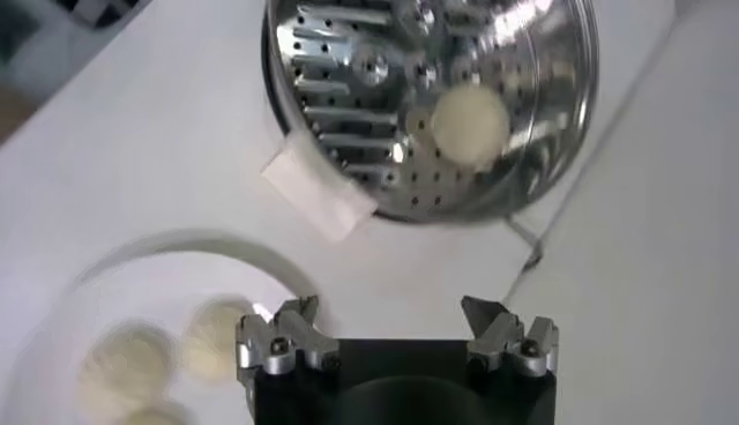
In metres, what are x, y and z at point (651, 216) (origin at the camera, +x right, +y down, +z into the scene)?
(0.487, -0.001, 0.665)

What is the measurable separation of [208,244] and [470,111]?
1.043ft

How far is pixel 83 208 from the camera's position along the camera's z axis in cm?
39.9

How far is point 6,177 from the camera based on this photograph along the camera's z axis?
1.242ft

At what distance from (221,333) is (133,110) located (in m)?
0.27

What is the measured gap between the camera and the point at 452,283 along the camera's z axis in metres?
0.54

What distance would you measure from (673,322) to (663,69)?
44.4cm

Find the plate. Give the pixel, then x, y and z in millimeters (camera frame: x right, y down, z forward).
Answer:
(141, 263), at (-240, 48, 393)

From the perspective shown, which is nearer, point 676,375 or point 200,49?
point 200,49

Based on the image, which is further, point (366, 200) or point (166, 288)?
point (166, 288)

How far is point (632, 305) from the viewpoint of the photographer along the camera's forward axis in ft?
2.13

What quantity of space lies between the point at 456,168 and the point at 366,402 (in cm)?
29.2

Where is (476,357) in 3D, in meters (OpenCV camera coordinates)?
(0.040, 0.055, 0.149)

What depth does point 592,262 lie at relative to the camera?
2.041ft

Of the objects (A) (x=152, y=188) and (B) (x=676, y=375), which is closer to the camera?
(A) (x=152, y=188)

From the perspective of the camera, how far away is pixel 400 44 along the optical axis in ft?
1.19

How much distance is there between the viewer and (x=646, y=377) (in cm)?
65.5

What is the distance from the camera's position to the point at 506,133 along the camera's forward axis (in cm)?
35.7
